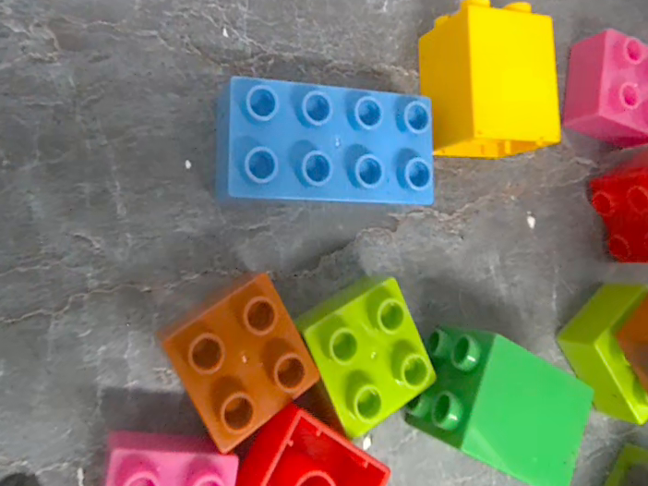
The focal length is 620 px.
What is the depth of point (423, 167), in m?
0.186
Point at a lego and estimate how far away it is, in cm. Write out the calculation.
Position in the image: (487, 57)
Edges: (421, 81), (556, 72)
Apparent span = sqrt((556 - 421)^2 + (81 - 72)^2) = 135 px
True span ≈ 4.2 cm
Distance = focal length * true span / apparent span = 620 * 4.2 / 135 = 19.3 cm
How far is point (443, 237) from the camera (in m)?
0.211
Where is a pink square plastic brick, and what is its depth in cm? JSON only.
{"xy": [174, 478], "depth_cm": 15.2}
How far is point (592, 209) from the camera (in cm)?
23.7
